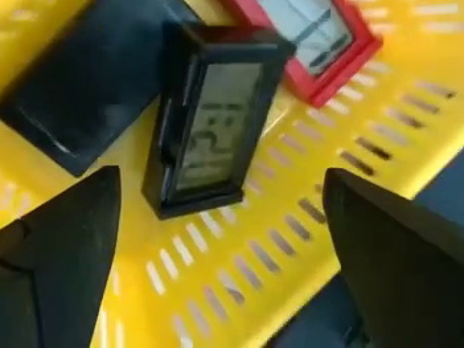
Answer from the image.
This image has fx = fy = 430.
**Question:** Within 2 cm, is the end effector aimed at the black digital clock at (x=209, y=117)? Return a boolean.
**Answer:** True

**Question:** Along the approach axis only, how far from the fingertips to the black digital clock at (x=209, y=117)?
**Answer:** 2.5 cm

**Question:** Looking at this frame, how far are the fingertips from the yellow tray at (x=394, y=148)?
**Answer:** 6.7 cm

